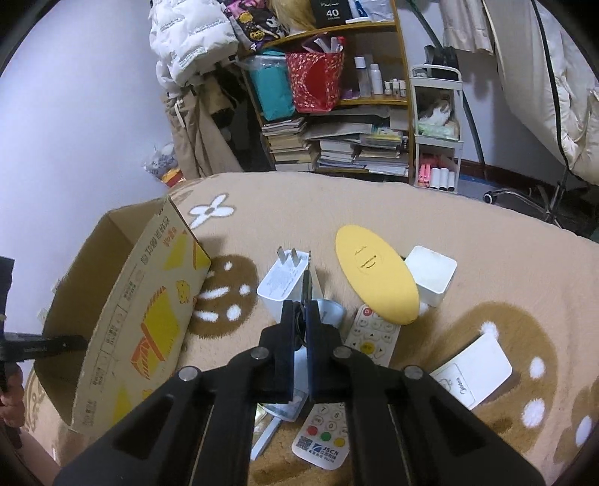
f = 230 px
- camera depth of the flat remote @ (369, 337): 6.8 inches
- depth separation the hard white charger @ (281, 282) to the plush rug @ (468, 224): 2.3 inches
- the hard white charger @ (281, 282) → the plush rug @ (468, 224) length: 9.7 inches
- dist the flat remote @ (369, 337) to the surface at (279, 434): 4.4 inches
- distance camera to the surface at (164, 169): 40.8 inches
- range the surface at (147, 242) to the surface at (142, 298): 2.0 inches
- depth to the surface at (142, 298): 6.7 inches
